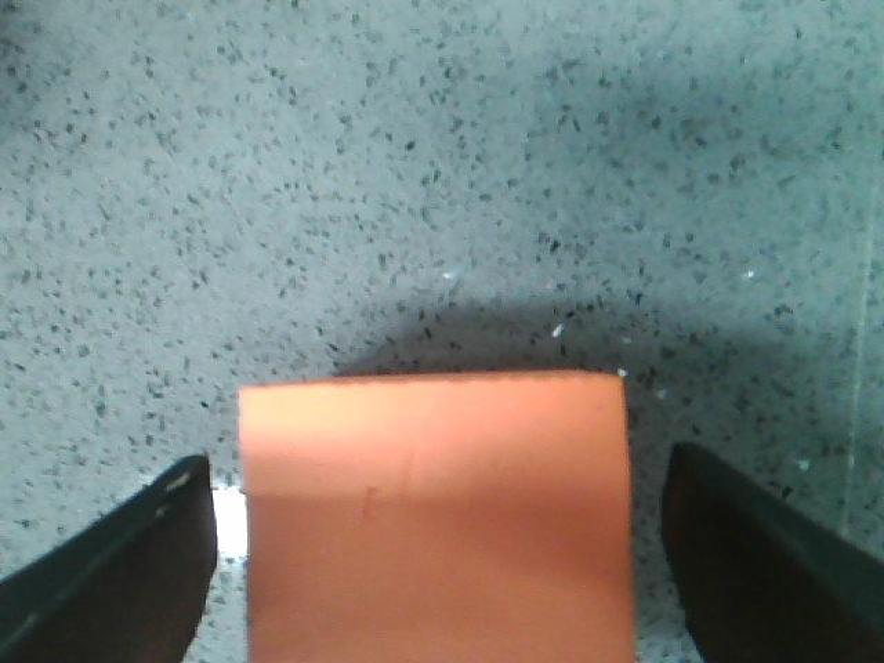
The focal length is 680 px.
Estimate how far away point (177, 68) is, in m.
0.172
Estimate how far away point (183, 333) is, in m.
0.167
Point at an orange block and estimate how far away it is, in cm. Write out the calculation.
Position in the image: (439, 517)
Edge pixels: (249, 526), (628, 515)
Size in the image = sqrt((628 - 249)**2 + (526 - 515)**2) = 379 px
Physical size ~ 5.6 cm
Depth = focal length * physical size / size in the image = 680 * 5.6 / 379 = 10.0 cm
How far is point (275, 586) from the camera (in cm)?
10.3
